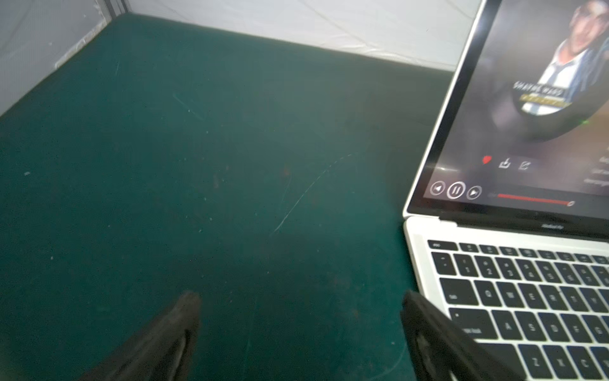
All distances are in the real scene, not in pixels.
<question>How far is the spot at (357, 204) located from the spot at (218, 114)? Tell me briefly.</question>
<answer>Looks like 16.7 cm.</answer>
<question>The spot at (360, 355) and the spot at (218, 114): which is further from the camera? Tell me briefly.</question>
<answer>I think the spot at (218, 114).</answer>
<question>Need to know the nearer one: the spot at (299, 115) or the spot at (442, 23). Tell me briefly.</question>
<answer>The spot at (299, 115).</answer>
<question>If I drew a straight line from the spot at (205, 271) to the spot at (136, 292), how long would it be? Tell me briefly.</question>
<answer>Best guess: 3.9 cm.</answer>
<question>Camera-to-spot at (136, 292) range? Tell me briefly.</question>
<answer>Its depth is about 13.0 cm.</answer>
